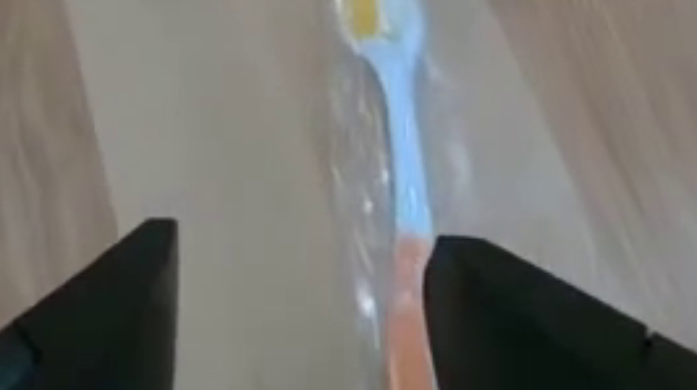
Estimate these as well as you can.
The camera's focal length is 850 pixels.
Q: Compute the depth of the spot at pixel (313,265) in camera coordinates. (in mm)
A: 168mm
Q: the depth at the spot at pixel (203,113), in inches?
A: 7.0in
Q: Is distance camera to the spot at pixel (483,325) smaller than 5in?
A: Yep
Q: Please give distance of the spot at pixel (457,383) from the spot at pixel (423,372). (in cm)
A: 6.5cm
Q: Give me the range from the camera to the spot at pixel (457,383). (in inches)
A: 3.8in
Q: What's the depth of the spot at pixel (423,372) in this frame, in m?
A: 0.161m
